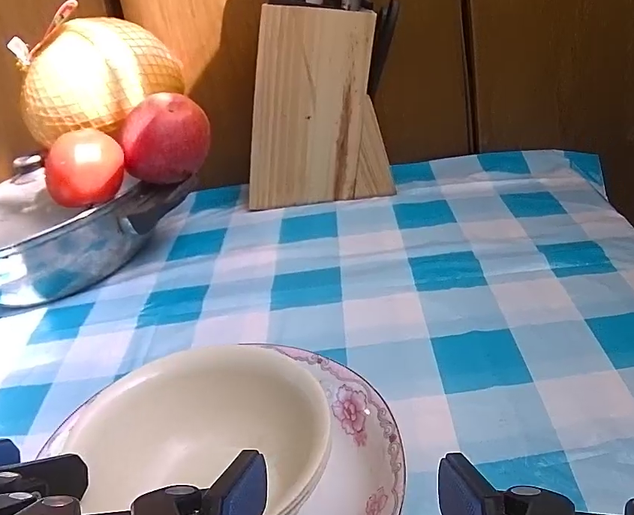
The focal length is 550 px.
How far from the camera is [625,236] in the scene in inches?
17.48

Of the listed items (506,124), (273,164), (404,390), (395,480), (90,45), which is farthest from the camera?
(506,124)

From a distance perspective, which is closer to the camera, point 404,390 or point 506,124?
point 404,390

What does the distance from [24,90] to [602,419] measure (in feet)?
1.79

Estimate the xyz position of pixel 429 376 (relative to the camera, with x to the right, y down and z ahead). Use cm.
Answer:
(6.8, 7.1, 32.7)

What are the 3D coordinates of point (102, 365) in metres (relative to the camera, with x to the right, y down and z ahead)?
(-0.160, 0.075, 0.389)

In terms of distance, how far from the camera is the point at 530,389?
302 mm

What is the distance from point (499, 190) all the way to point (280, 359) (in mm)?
391

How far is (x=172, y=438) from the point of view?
245mm

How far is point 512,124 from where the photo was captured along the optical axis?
2.016 feet

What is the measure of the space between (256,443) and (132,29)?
42.8 cm

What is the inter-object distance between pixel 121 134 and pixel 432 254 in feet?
0.94

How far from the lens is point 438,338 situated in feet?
1.18

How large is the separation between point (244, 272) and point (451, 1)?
36.4 centimetres

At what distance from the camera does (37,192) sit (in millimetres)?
476

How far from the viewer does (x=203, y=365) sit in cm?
25.4

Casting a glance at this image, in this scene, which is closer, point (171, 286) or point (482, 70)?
point (171, 286)

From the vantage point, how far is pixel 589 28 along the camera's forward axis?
549mm

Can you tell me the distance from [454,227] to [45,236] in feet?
1.17

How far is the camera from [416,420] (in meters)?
0.30

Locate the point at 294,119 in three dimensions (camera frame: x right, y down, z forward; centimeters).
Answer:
(-2.3, -13.7, 54.6)

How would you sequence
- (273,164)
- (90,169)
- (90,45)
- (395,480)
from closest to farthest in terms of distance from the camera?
(395,480) < (90,169) < (90,45) < (273,164)

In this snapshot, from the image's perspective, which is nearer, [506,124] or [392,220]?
[392,220]
